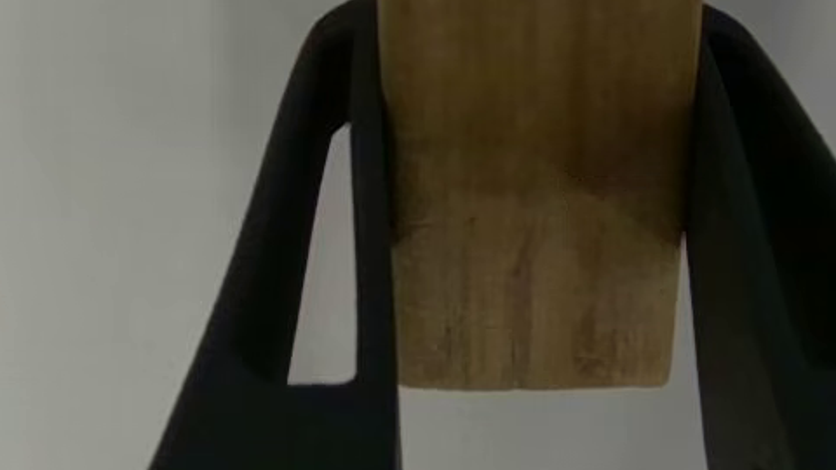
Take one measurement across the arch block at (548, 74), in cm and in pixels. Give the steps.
True size ~ 2.8 cm
Edges: (382, 74), (695, 74)
Size in the image = 695 - 382 = 313 px
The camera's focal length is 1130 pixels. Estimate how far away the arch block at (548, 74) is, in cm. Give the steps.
Depth = focal length * true size / size in the image = 1130 * 2.8 / 313 = 10.1 cm
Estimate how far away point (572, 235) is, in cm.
10.7
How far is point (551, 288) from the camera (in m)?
0.109
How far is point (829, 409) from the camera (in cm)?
7.2
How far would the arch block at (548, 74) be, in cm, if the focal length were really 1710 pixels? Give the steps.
Depth = focal length * true size / size in the image = 1710 * 2.8 / 313 = 15.3 cm
